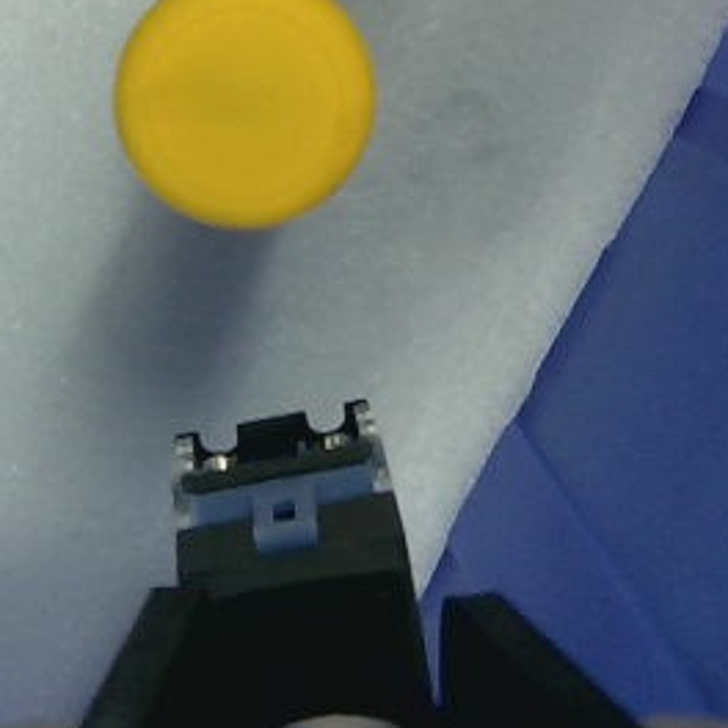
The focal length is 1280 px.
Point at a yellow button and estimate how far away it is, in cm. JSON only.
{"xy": [244, 73], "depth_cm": 18.1}
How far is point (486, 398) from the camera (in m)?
0.280
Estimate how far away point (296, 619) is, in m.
0.156
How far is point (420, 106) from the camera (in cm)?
26.1
